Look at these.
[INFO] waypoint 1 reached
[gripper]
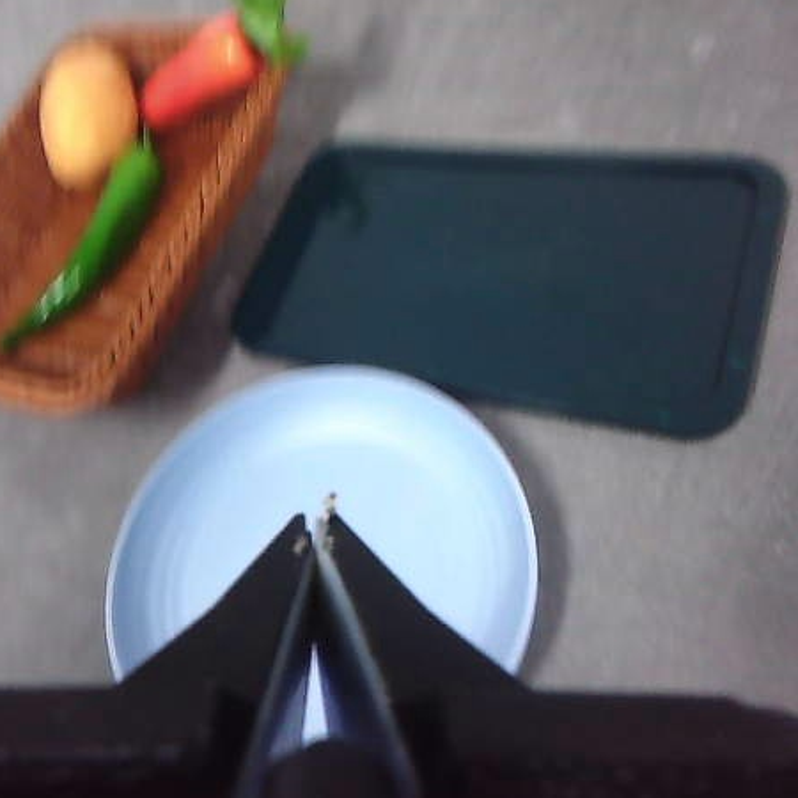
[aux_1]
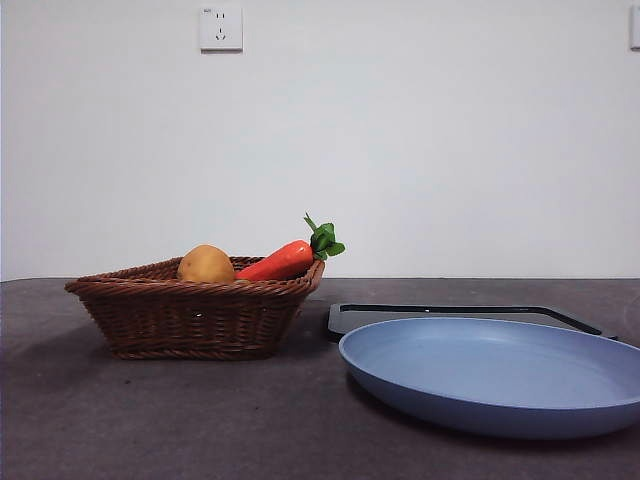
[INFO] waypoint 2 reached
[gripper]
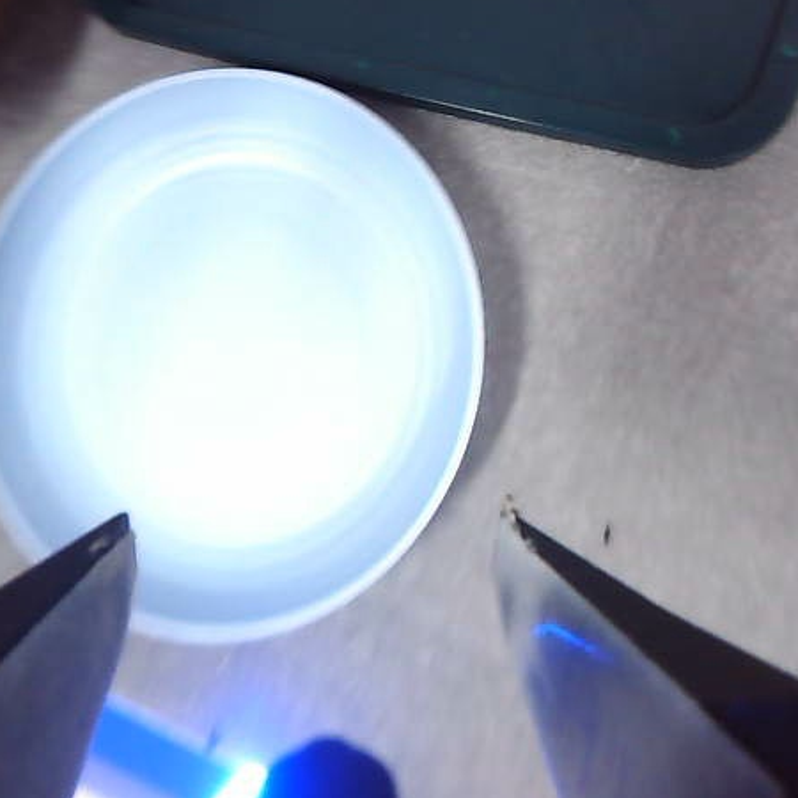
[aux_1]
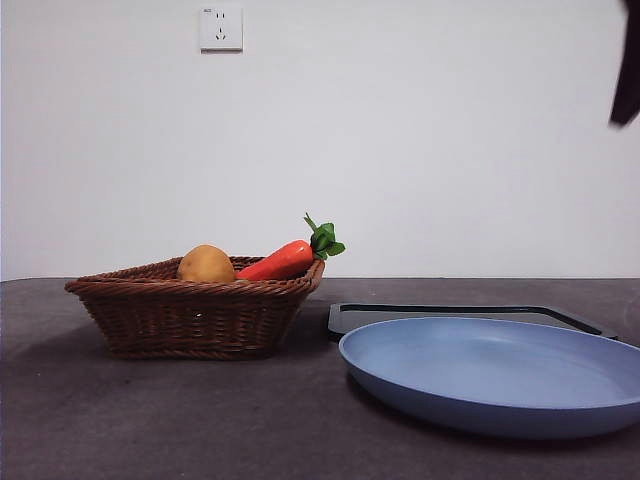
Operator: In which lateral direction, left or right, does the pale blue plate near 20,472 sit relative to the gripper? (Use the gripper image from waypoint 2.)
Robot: Left, no doubt.
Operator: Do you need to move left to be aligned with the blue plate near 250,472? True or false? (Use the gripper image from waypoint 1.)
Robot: True.
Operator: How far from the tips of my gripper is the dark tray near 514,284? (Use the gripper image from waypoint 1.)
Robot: It measures 313 mm.
